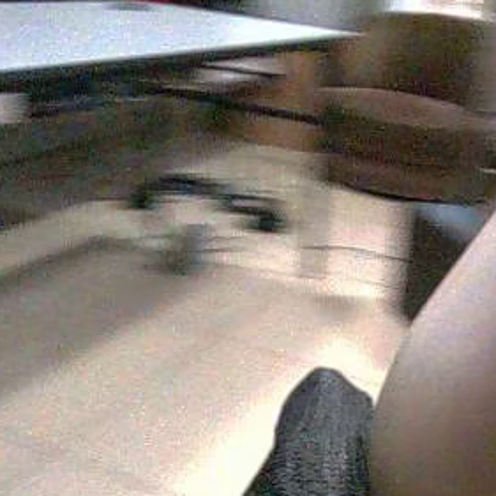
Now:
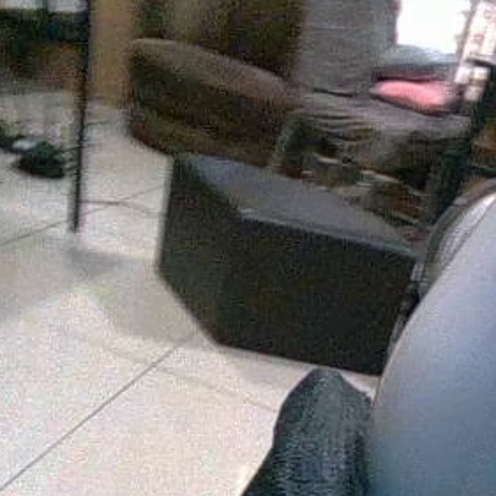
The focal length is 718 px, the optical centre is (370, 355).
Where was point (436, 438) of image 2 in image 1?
moved
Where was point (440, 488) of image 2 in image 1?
moved
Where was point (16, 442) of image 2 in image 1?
hidden
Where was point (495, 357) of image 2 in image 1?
moved
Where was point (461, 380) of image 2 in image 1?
moved
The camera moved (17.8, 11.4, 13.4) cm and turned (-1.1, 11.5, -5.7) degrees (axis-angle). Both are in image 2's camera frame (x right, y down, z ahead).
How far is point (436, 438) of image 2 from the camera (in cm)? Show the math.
In image 1: it moved, so can't triangulate
Depth by eye: about 6.8 cm
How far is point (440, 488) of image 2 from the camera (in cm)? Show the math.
In image 1: it moved, so can't triangulate
Depth by eye: about 6.9 cm
